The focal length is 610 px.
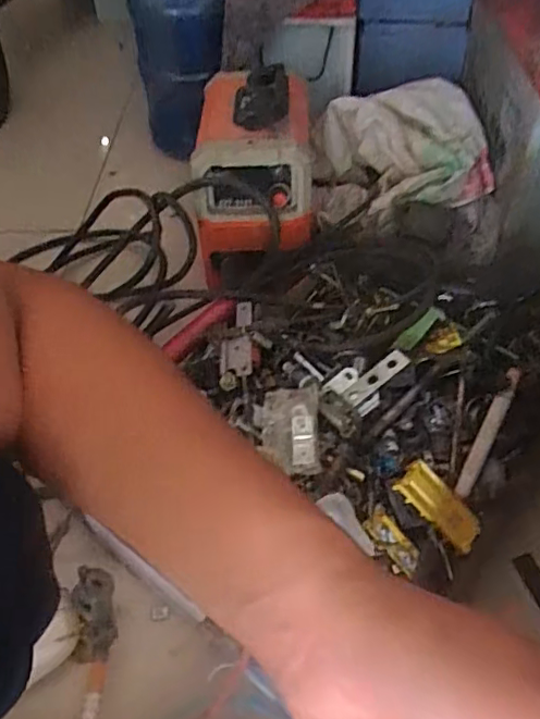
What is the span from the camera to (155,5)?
2.782 ft

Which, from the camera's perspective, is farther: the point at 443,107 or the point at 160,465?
the point at 443,107

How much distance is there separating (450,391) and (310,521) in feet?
1.38

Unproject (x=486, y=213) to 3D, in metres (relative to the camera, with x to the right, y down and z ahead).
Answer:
(0.276, -0.186, 0.785)

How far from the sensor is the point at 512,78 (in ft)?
2.41

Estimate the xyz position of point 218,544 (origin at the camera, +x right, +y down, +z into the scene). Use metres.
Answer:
(-0.020, 0.073, 0.242)

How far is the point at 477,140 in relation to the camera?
0.78 metres

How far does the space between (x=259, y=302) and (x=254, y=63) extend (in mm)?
358

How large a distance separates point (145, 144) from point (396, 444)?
82.3 cm

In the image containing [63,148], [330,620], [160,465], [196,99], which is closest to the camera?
[330,620]

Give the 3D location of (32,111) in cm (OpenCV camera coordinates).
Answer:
(-48.2, -50.3, 123.3)

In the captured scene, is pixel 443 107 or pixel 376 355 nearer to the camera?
pixel 376 355

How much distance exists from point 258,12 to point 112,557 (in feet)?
2.05

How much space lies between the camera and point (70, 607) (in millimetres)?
547

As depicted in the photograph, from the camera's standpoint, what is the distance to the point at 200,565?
24.4cm

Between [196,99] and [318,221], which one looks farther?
[196,99]

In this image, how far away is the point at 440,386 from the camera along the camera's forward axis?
23.94 inches

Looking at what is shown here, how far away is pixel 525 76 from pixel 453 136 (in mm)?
103

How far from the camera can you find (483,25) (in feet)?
2.68

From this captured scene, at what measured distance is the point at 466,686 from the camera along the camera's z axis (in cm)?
17.1

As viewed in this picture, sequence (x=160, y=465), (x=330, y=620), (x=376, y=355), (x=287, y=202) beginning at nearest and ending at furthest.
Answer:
(x=330, y=620) → (x=160, y=465) → (x=376, y=355) → (x=287, y=202)

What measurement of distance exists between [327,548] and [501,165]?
684mm

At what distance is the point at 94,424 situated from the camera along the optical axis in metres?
0.26
